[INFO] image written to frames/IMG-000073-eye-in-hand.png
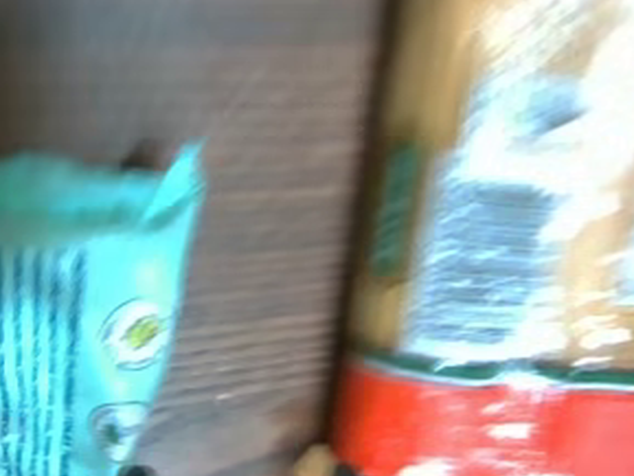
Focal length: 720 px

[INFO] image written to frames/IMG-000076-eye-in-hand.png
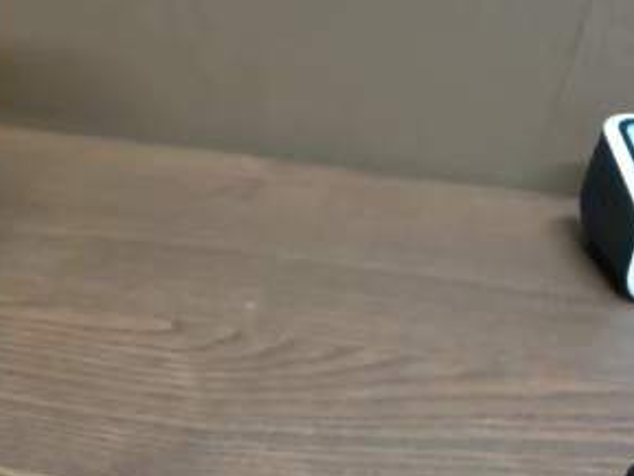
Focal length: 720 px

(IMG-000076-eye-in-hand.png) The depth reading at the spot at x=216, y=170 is 58.9 centimeters.
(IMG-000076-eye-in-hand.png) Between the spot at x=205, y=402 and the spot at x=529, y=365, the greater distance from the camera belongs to the spot at x=529, y=365.
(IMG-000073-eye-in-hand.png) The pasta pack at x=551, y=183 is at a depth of 14.8 centimeters.
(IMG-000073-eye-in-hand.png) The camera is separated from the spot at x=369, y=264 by 16.0 centimeters.
